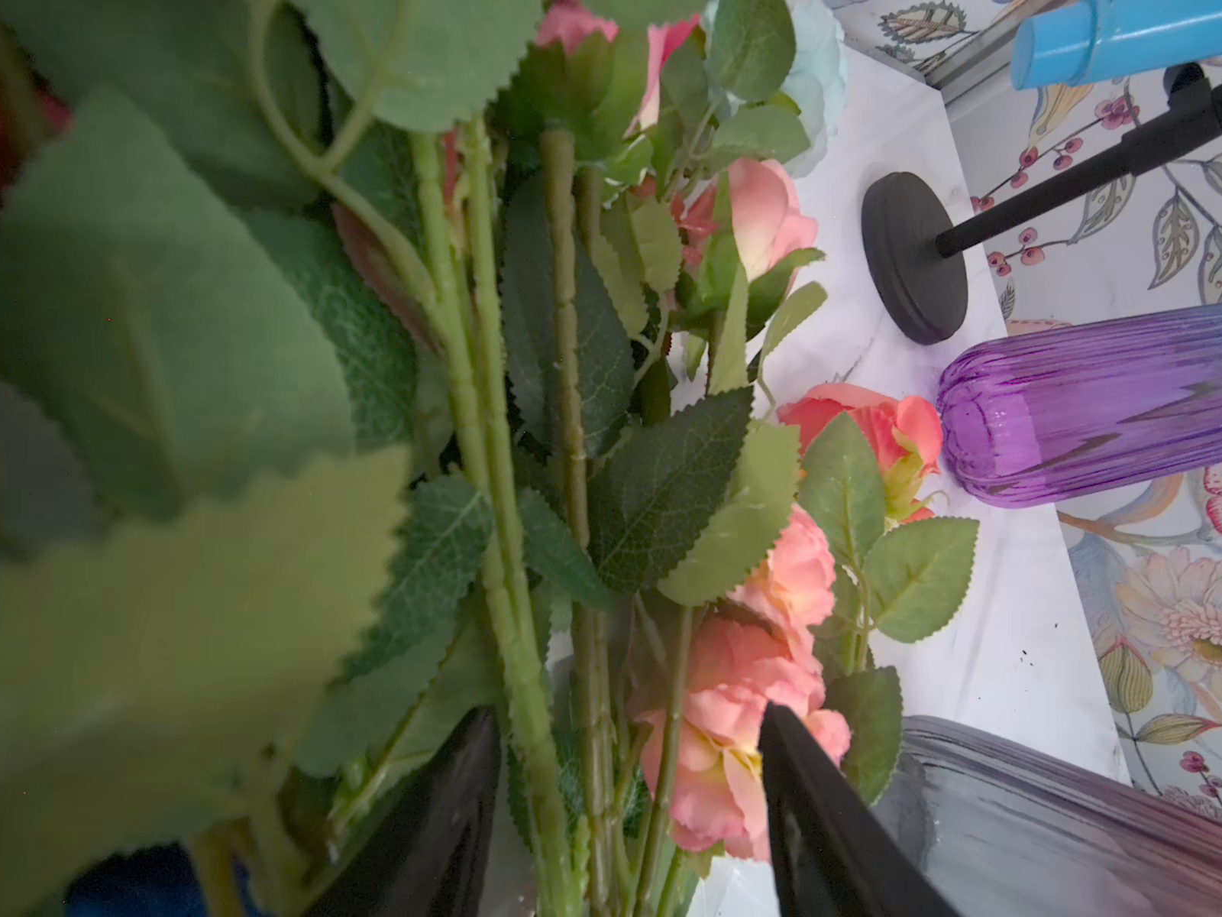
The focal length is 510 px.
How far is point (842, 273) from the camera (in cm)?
30.3
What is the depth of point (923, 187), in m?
0.36
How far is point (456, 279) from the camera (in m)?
0.08
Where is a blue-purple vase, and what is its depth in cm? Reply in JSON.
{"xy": [1136, 413], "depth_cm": 27.2}
